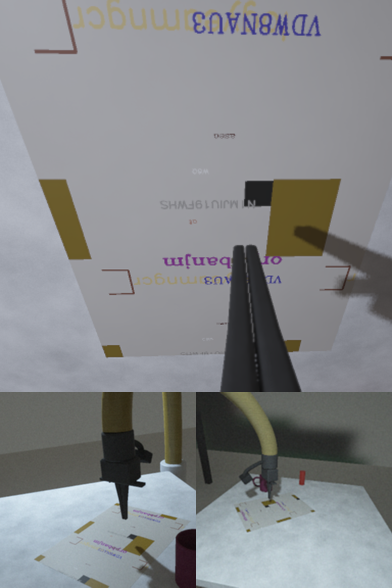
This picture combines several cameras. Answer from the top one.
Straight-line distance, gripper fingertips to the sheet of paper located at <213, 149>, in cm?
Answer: That's about 5.9 cm.
